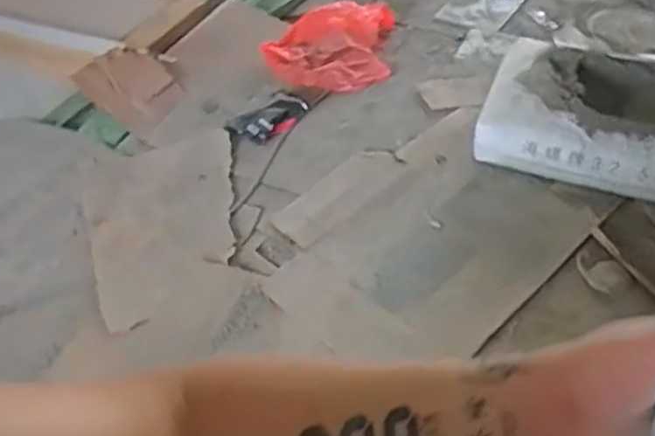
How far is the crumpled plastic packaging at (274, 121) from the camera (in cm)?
171.0
